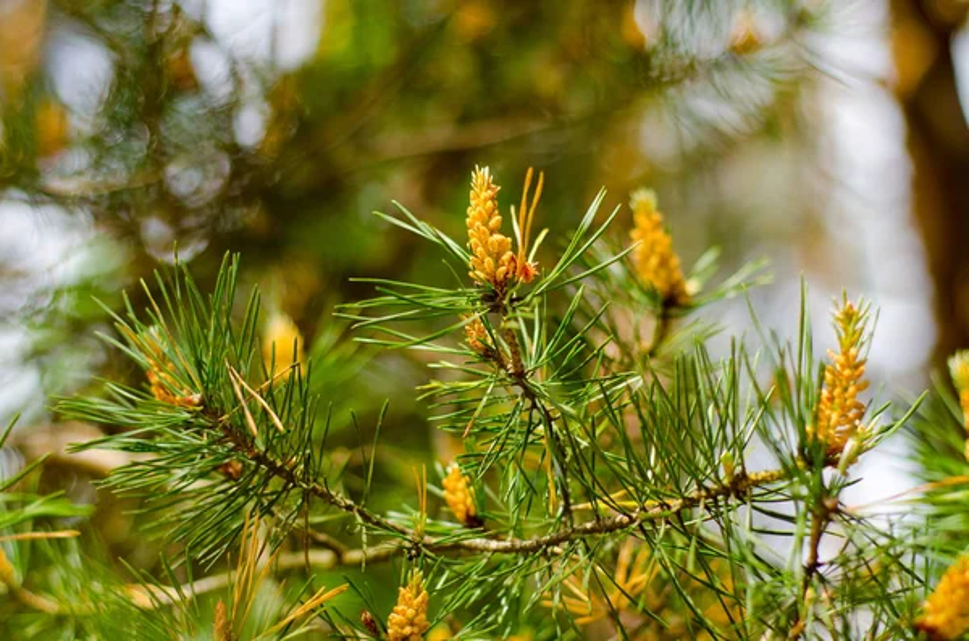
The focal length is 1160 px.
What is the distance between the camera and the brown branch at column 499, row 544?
31.0cm
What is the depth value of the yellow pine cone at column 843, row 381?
27.5cm
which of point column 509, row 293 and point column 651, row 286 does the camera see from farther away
Point column 651, row 286
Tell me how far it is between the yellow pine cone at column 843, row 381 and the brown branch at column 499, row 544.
10.0cm
